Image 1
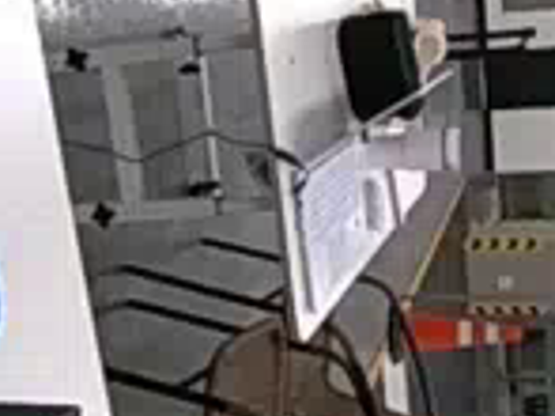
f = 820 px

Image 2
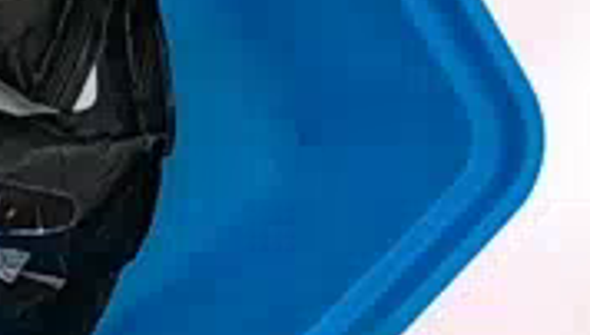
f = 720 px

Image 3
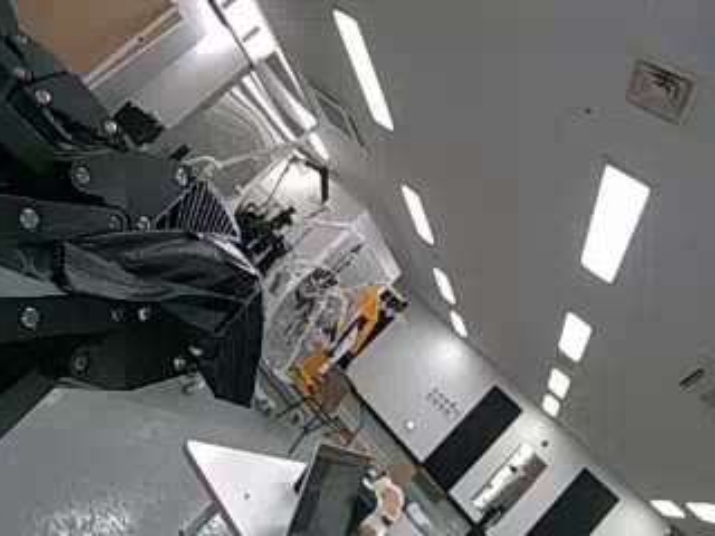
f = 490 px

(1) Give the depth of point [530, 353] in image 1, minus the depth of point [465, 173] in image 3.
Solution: 682 centimeters
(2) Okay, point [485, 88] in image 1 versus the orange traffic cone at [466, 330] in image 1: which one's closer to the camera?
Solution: the orange traffic cone at [466, 330] in image 1
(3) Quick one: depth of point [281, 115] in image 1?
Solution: 124 centimeters
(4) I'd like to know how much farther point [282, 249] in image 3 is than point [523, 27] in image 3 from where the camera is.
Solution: 103 centimeters
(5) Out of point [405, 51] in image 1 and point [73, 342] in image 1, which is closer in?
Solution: point [73, 342] in image 1
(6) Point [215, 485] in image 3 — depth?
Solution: 104 centimeters
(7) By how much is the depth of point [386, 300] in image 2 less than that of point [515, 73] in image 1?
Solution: 937 centimeters
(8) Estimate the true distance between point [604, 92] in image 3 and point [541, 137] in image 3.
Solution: 67 centimeters
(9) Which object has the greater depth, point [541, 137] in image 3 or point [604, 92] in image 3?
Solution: point [541, 137] in image 3
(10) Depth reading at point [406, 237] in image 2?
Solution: 20 centimeters
